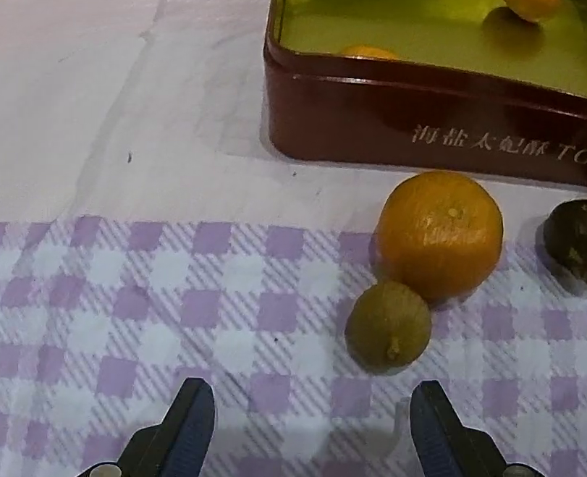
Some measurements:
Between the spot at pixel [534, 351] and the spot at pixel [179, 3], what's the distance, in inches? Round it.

10in

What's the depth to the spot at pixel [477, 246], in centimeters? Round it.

13cm

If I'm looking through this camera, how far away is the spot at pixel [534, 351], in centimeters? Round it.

14cm

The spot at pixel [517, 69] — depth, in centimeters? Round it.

21cm

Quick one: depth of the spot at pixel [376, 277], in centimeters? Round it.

15cm

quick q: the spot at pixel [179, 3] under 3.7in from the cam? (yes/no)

no

